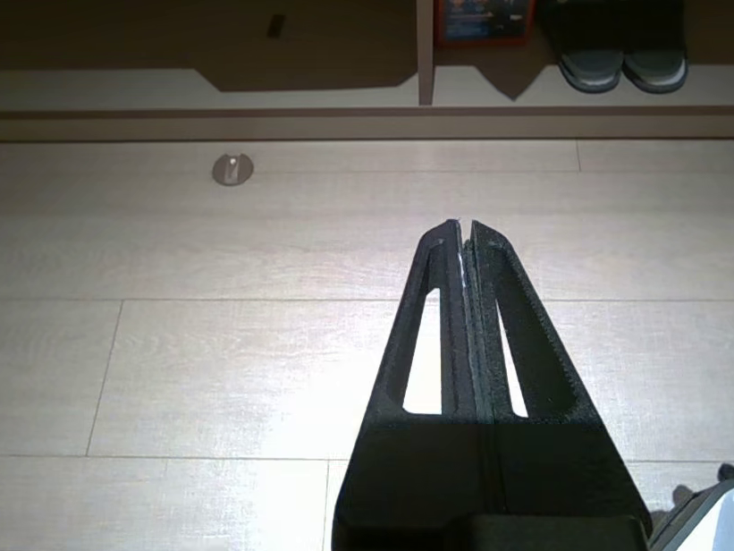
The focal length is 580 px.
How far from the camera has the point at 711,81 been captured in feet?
2.484

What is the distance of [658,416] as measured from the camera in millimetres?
663

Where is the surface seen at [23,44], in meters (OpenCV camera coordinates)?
(-0.503, -0.341, 0.887)

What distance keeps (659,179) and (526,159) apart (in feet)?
0.618

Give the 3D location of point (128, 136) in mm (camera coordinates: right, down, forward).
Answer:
(-348, -204, 875)

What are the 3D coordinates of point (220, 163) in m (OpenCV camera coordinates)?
(-0.211, -0.163, 0.859)

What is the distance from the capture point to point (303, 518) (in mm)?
655

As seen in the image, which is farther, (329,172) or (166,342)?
(329,172)

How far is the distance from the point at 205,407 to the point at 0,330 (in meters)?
0.299

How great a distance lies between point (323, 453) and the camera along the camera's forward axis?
0.681 metres

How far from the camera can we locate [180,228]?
82.3cm

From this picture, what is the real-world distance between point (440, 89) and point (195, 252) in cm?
40.0

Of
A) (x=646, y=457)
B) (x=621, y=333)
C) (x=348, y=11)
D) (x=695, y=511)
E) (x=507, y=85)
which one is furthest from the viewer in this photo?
(x=348, y=11)

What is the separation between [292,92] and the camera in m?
0.809

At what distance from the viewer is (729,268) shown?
0.726m

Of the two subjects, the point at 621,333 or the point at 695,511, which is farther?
the point at 621,333

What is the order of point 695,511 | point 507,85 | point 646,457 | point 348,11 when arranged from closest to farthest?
point 695,511, point 646,457, point 507,85, point 348,11

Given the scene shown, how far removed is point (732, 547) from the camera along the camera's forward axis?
388mm

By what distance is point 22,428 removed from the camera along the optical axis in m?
0.730

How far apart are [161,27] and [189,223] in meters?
0.306

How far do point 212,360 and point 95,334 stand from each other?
0.160m

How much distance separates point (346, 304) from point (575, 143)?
1.332ft

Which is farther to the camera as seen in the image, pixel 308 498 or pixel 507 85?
pixel 507 85
